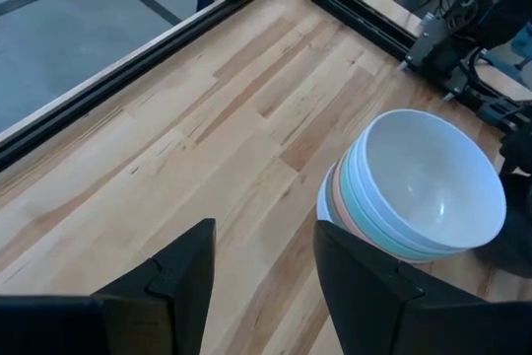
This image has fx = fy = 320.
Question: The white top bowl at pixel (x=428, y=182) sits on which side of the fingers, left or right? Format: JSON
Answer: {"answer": "right"}

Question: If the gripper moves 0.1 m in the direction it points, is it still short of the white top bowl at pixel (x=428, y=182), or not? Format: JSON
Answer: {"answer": true}

